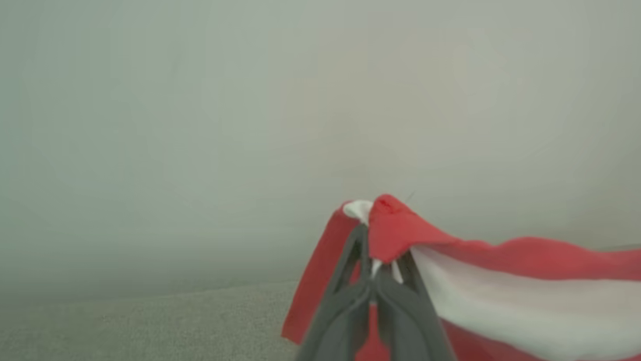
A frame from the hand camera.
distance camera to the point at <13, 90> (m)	0.337
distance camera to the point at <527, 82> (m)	0.467
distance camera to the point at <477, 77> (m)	0.445
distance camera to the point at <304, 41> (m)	0.379
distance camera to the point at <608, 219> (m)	0.676
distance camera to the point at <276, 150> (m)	0.424
